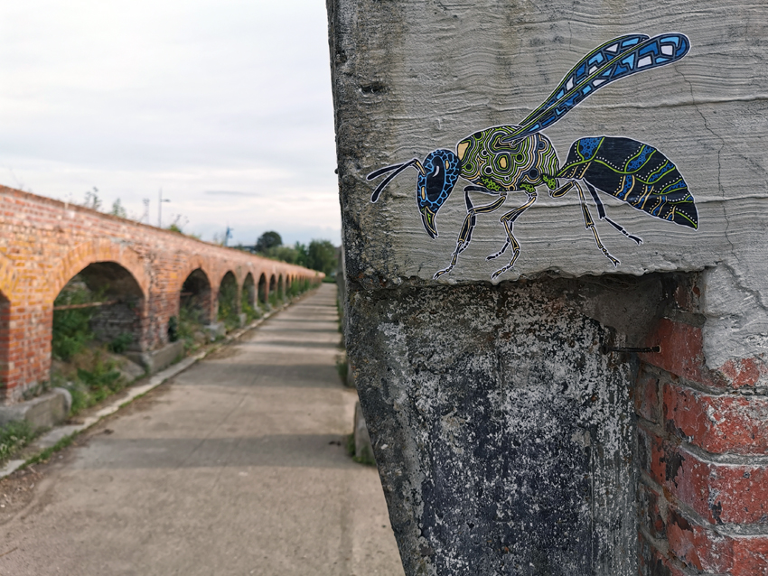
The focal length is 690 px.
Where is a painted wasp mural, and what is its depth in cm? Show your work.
Location: (541, 162)
Opposite edges: (370, 200), (688, 49)
Size in pixels = √((688 - 370)² + (200 - 49)²) = 352 px
Real size ≈ 34.0 cm
Distance = focal length · real size / size in pixels = 690 · 34.0 / 352 = 66.6 cm
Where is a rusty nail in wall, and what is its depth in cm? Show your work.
Location: (629, 349)
Opposite edges: (600, 349), (660, 348)
Size in pixels = √((660 - 600)² + (349 - 348)²) = 60 px
Real size ≈ 6.6 cm
Distance = focal length · real size / size in pixels = 690 · 6.6 / 60 = 75.9 cm
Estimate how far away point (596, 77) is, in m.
0.66
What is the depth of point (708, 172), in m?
0.66
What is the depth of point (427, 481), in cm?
73.4
